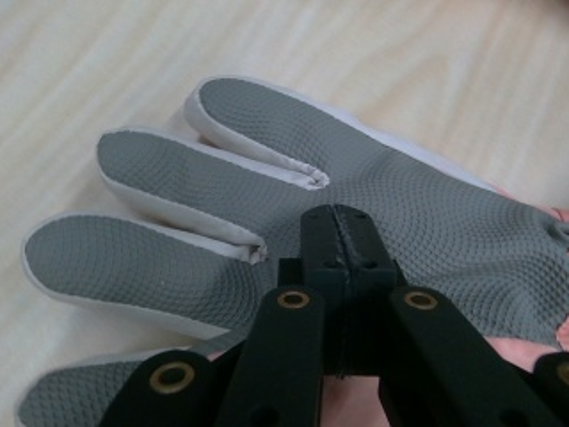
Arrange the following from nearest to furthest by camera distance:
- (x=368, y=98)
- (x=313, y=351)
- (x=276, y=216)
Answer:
1. (x=313, y=351)
2. (x=276, y=216)
3. (x=368, y=98)

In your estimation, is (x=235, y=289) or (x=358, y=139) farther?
(x=358, y=139)

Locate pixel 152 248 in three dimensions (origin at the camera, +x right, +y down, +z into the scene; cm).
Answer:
(-3.4, 0.9, 10.1)

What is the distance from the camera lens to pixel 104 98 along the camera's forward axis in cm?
14.6

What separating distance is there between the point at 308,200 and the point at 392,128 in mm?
55

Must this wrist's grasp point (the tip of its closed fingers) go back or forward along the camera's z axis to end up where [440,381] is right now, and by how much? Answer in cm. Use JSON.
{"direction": "back", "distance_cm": 6.0}

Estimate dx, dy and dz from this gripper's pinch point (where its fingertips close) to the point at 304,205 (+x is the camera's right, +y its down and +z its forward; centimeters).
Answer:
(-0.7, -1.0, 0.8)

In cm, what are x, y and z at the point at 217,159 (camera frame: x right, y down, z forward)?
(-2.1, -1.7, 12.1)

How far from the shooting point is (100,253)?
0.319 feet

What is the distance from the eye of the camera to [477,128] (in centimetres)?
15.7

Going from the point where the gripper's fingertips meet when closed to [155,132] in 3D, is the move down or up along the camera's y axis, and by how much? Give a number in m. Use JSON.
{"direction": "up", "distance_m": 0.032}

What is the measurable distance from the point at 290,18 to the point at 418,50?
57mm

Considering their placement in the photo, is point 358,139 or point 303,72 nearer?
point 358,139

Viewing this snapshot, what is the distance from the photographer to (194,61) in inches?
6.03

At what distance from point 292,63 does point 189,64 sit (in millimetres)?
41

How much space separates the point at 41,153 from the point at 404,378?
13.8 cm

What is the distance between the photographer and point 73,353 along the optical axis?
0.123 meters

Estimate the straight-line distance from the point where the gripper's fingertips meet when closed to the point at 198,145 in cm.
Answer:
5.0

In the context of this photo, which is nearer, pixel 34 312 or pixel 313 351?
pixel 313 351

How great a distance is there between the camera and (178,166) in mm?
115

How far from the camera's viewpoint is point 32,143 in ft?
0.457

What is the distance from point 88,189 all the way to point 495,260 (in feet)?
0.438

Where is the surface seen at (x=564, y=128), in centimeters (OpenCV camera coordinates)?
(12.0, -3.6, 16.0)

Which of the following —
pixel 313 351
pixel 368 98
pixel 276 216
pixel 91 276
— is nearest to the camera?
pixel 313 351

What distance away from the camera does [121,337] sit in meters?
0.121

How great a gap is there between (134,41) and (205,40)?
0.090 ft

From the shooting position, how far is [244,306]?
9.8 cm
